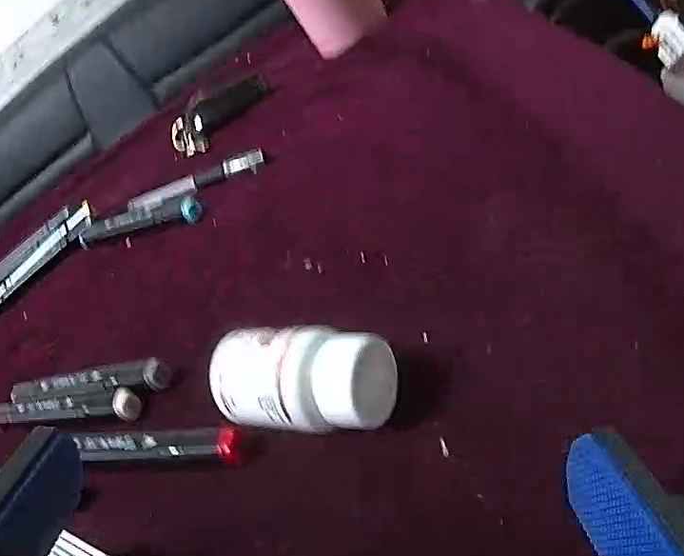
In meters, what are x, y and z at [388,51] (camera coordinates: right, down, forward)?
(0.034, -0.162, 0.402)

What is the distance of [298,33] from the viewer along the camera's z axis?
55.5 cm

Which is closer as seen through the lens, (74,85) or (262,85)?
(262,85)

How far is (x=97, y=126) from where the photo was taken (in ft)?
4.411

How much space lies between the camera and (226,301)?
0.294 meters

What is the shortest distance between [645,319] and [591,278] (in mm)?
27

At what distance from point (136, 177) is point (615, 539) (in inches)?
19.70

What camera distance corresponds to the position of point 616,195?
20.2 centimetres

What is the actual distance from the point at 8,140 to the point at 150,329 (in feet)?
4.420

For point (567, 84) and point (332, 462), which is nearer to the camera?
point (332, 462)

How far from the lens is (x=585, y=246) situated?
19.6 centimetres

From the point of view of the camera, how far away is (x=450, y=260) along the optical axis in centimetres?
22.9

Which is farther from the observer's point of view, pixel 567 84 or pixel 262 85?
pixel 262 85

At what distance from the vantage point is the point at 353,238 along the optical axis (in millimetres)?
273

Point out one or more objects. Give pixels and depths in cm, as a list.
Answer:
- bottle (303, 380): 18.2 cm

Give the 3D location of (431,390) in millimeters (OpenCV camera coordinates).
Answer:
(30, 37, 191)

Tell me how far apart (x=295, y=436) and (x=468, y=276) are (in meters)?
0.087

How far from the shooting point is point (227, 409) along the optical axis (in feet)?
0.666
